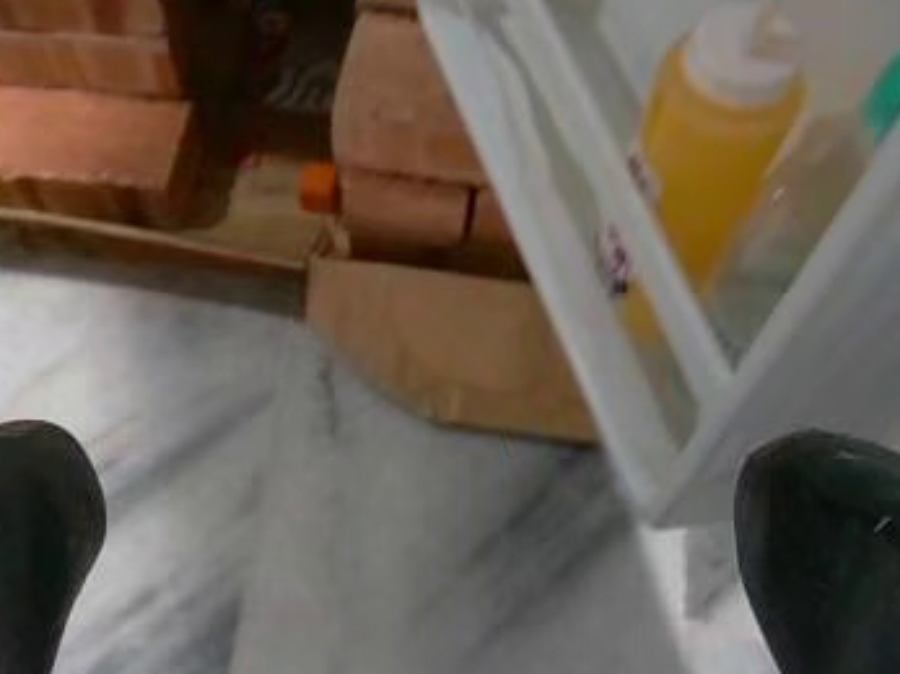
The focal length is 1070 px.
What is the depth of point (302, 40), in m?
0.970
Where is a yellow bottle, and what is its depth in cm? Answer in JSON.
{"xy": [730, 92], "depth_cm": 39.1}
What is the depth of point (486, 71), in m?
0.576
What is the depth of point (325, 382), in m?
0.841
